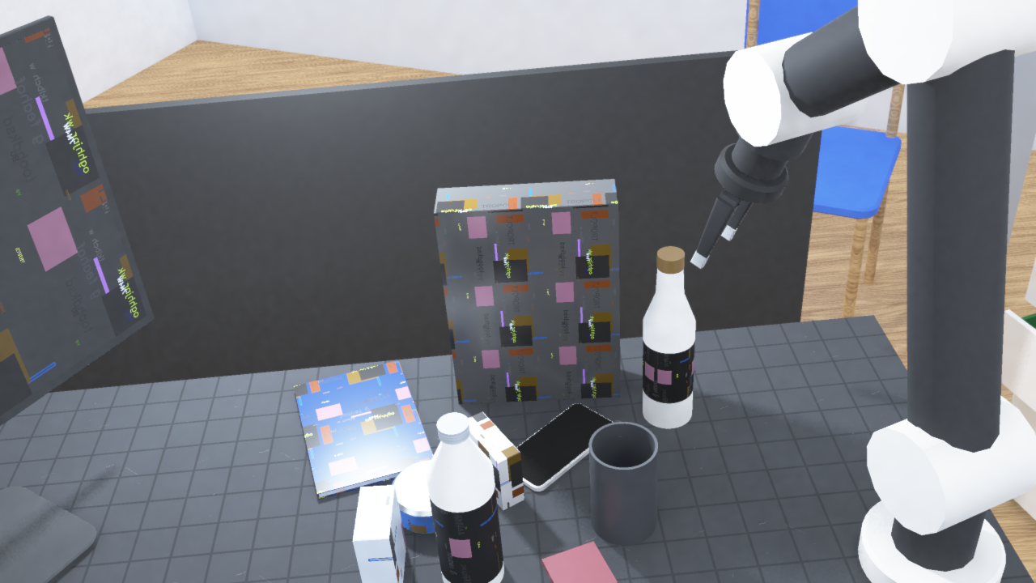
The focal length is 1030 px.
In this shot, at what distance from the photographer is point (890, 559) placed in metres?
1.01

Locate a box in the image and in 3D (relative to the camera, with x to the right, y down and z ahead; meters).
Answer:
[500,460], at (-0.019, 0.181, 1.102)

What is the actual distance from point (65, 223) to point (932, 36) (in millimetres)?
862

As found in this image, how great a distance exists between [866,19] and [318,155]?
0.92 metres

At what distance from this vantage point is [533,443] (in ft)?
3.99

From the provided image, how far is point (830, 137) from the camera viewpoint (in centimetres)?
268.4

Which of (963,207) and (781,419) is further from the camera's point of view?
(781,419)

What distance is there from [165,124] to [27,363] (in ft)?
1.66

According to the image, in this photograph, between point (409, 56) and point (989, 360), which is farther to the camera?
point (409, 56)

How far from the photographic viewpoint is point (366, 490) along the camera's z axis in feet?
3.45

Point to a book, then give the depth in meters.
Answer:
(360, 428), 1.255 meters

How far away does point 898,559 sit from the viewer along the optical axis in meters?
1.01

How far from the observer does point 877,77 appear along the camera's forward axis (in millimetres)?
889

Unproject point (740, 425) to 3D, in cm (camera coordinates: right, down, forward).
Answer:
(26.7, 16.0, 122.9)

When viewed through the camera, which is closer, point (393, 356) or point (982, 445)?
point (982, 445)

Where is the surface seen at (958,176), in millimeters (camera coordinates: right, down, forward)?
(349, -91, 813)

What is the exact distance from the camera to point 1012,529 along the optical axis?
2.16 meters

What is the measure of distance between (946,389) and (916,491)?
10.5cm

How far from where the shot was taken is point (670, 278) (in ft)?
3.69
